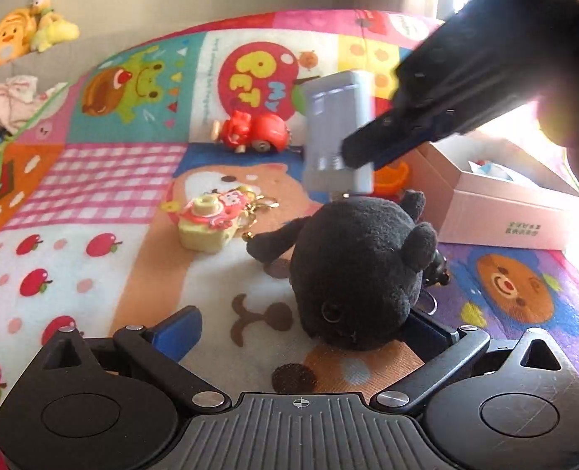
Q: what is distance of the black plush toy at 358,270 to the camera
A: 122 millimeters
Q: depth of the pink box at 504,208
A: 230 millimeters
Q: Looking at this photo, what's the depth of the red toy keychain at 253,130?
A: 364 millimeters
